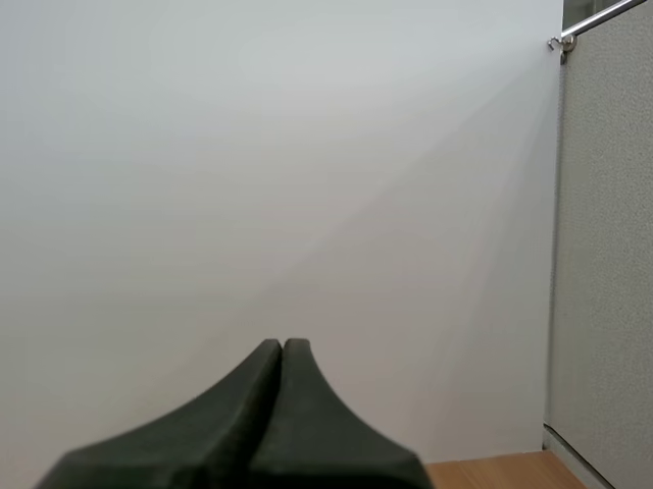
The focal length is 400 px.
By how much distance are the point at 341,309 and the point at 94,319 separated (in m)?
0.346

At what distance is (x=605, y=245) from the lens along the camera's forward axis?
0.511m

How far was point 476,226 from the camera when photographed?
1.893ft

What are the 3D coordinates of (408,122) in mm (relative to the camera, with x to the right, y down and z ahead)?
(109, -172, 540)

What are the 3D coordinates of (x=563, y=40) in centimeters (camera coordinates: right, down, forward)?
(32.2, -28.6, 53.7)

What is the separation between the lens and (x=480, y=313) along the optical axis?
60.1 centimetres

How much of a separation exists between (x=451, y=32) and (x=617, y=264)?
14.62 inches

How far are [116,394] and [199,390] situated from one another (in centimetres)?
11.9

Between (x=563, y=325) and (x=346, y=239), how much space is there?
361 millimetres

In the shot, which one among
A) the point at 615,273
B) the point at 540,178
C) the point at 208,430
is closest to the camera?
the point at 208,430

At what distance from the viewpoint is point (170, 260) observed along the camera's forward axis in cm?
54.0

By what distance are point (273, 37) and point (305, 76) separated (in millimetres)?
62

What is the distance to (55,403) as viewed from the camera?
1.854 feet

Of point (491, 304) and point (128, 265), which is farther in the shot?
point (491, 304)

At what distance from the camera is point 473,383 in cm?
62.0

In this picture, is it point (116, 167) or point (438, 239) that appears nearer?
point (116, 167)

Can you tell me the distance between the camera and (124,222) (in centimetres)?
52.4

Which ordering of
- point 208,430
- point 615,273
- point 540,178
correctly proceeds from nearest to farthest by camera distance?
point 208,430 < point 615,273 < point 540,178

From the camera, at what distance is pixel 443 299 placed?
0.590 metres

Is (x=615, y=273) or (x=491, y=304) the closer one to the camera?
(x=615, y=273)

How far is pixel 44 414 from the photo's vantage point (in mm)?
566

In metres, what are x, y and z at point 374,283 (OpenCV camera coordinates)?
(0.066, 0.051, 0.575)

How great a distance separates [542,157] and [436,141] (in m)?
0.163
